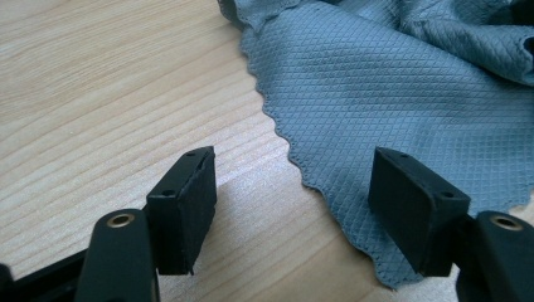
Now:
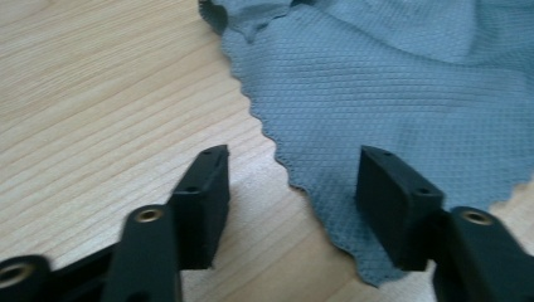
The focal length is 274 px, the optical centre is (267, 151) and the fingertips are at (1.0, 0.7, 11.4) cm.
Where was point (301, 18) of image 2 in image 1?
[319, 8]
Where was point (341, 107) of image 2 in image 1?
[357, 105]
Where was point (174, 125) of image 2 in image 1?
[198, 121]
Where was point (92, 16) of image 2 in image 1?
[116, 9]
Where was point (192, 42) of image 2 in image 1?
[216, 37]
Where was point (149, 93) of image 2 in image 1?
[173, 88]
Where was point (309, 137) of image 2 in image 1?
[323, 137]
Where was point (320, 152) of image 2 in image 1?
[334, 153]
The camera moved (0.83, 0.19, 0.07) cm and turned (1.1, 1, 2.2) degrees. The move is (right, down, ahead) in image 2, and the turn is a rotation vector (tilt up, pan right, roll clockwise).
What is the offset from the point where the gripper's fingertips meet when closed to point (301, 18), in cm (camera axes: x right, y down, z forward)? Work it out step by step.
Same point in image 1: (319, 8)
Lens distortion: small
With the camera's turn undone = (319, 8) rotated by (-1.1, -1, -2.2) degrees = (308, 13)
Disparity in x = 308 − 301 = 7 px, too small to triangulate
Depth by eye ≈ 15.4 cm
Right of the camera = (x − centre x) × depth / focal length = (301 − 267) × 15.4 / 274 = 1.9 cm
Down from the camera = (y − centre y) × depth / focal length = (18 − 151) × 15.4 / 274 = -7.5 cm
Offset = (right, down, depth) − fingertips = (1.9, -7.5, 15.4) − (1.0, 0.7, 11.4) = (0.9, -8.2, 4.0) cm
Between the fingers? no
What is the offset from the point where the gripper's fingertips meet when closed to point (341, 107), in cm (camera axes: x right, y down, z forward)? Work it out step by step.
Same point in image 1: (357, 105)
Lens distortion: small
With the camera's turn undone = (357, 105) rotated by (-1.1, -1, -2.2) degrees = (350, 107)
Disparity in x = 350 − 341 = 9 px, too small to triangulate
Depth by eye ≈ 11.9 cm
Right of the camera = (x − centre x) × depth / focal length = (341 − 267) × 11.9 / 274 = 3.2 cm
Down from the camera = (y − centre y) × depth / focal length = (107 − 151) × 11.9 / 274 = -1.9 cm
Offset = (right, down, depth) − fingertips = (3.2, -1.9, 11.9) − (1.0, 0.7, 11.4) = (2.2, -2.6, 0.5) cm
Between the fingers? no
